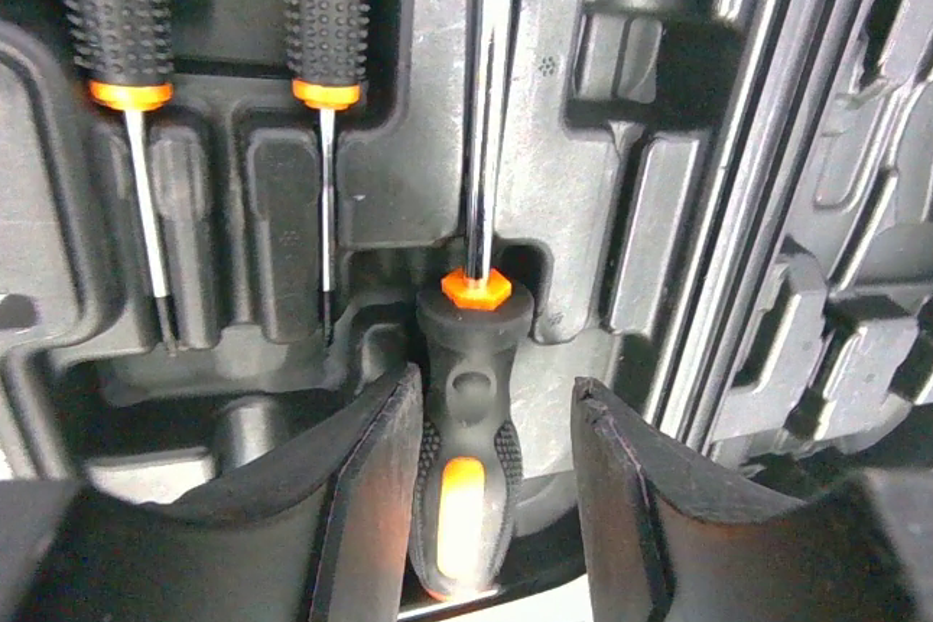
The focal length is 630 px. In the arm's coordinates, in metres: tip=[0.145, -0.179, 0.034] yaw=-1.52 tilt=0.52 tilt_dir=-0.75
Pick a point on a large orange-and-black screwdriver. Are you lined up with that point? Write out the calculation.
Large orange-and-black screwdriver: at (467, 427)
Where the gripper would land: (490, 389)
Gap right in the picture ≈ -0.009 m
Gap up in the picture ≈ -0.002 m
Picture right, in the arm's axes = (cos(yaw), sin(yaw)) = (cos(-1.52), sin(-1.52)) = (0.051, -0.999)
Picture up, in the arm's axes = (-sin(yaw), cos(yaw)) = (0.999, 0.051)
Move = gap right × picture right + gap up × picture up = -0.009 × (0.051, -0.999) + (-0.002) × (0.999, 0.051) = (-0.002, 0.009) m
New position = tip + move = (0.145, -0.179) + (-0.002, 0.009) = (0.143, -0.170) m
Distance to move = √((-0.002)² + 0.009²) = 0.009 m
Lined up (within 0.02 m)? 0.009 < 0.02, so yes
